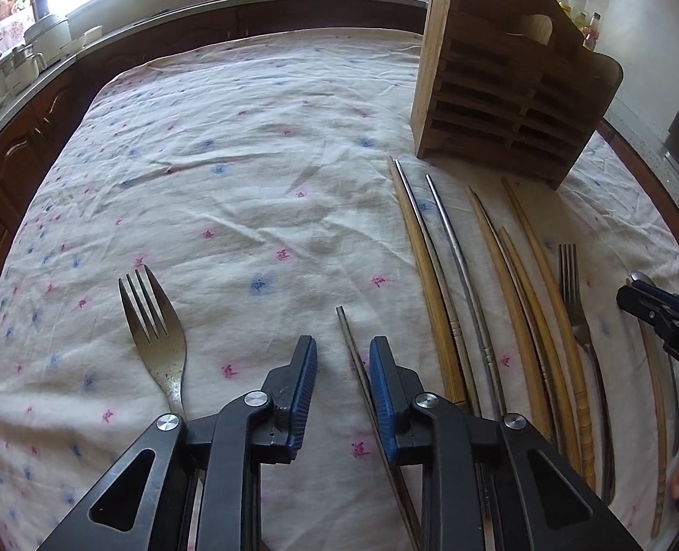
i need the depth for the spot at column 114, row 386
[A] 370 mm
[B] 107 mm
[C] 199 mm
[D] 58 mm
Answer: B
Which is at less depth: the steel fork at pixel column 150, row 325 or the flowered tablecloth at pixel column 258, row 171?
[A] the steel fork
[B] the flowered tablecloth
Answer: A
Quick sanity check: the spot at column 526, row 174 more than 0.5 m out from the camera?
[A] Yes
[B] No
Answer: B
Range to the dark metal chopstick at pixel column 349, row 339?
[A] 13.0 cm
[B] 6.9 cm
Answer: A
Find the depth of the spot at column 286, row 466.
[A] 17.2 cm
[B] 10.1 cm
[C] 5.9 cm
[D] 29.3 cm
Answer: B
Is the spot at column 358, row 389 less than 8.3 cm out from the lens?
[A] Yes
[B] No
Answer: B
